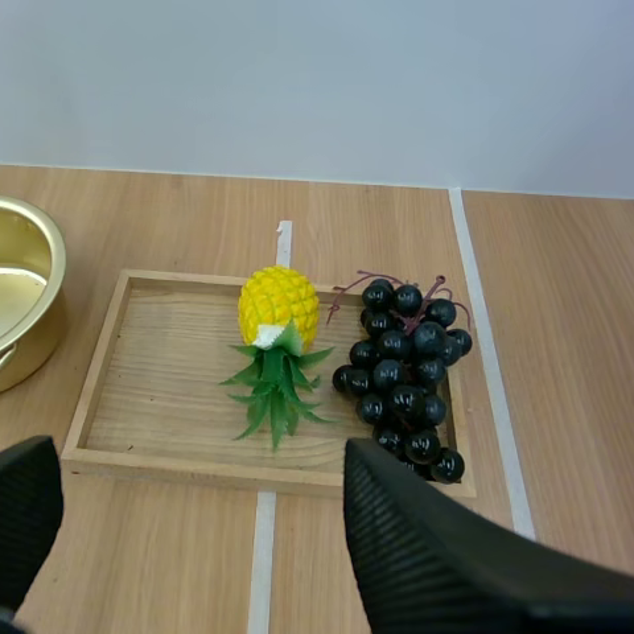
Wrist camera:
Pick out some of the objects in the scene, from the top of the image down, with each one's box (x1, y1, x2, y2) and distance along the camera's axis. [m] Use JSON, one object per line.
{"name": "yellow toy pineapple", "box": [223, 265, 332, 449], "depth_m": 0.342}
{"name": "wooden tray", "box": [62, 271, 476, 498], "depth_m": 0.365}
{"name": "black grape bunch", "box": [333, 271, 473, 483], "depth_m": 0.318}

